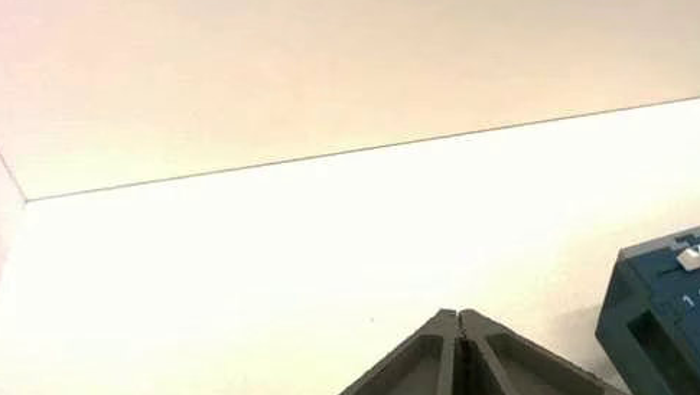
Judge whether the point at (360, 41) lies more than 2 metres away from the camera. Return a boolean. False
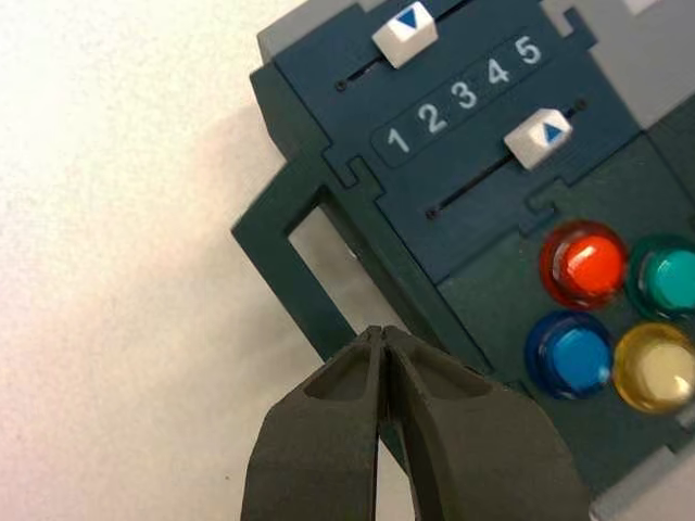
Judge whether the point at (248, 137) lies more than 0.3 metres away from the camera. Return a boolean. False
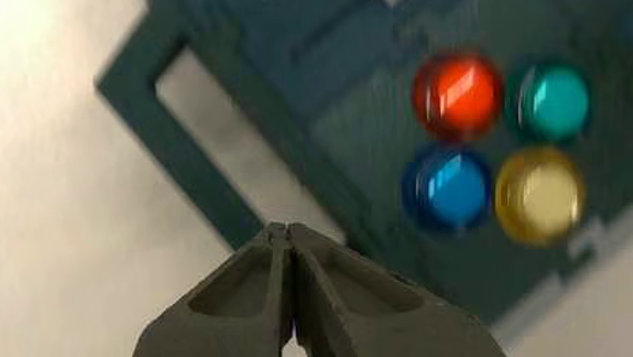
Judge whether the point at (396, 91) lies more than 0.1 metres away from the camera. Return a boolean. True
